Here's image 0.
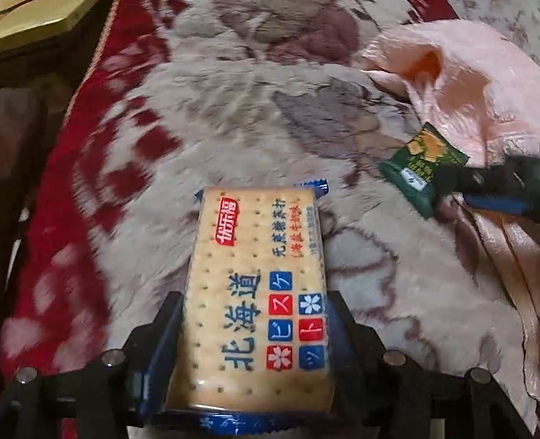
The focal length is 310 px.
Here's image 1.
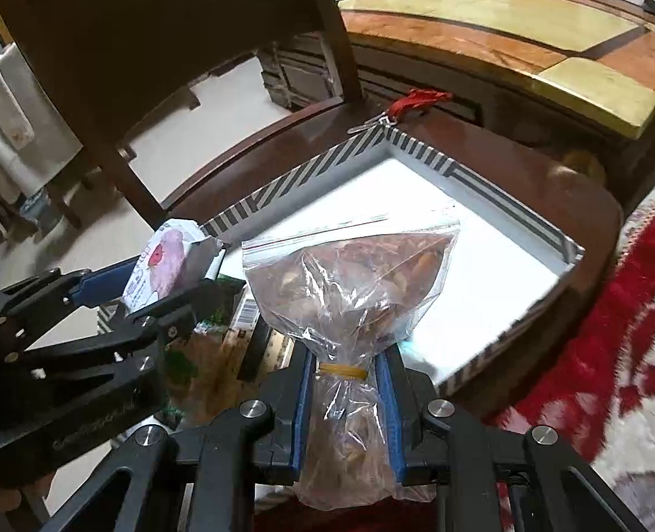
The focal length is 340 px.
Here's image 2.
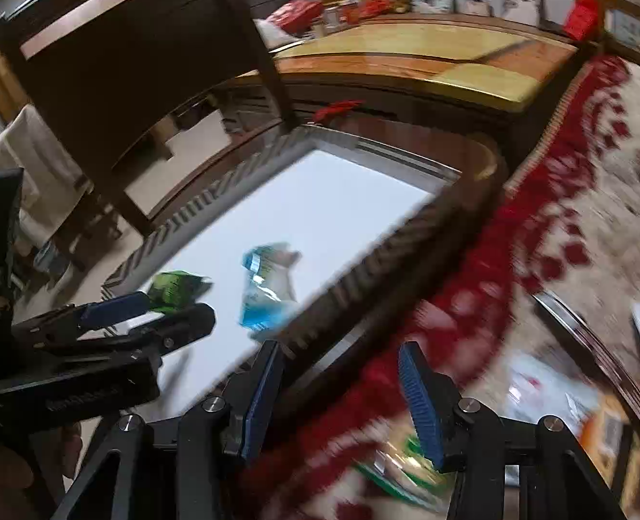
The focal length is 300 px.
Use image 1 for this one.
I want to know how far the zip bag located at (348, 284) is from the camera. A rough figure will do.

around 11 cm

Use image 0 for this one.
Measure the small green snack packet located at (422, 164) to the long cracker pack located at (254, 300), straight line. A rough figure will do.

around 18 cm

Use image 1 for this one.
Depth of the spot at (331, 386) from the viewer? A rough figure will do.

around 10 cm

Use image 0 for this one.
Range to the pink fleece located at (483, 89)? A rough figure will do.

around 19 cm

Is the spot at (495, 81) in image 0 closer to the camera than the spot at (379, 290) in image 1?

no

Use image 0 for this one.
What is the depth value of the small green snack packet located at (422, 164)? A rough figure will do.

around 22 cm

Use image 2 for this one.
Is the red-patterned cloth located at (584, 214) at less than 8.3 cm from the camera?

no

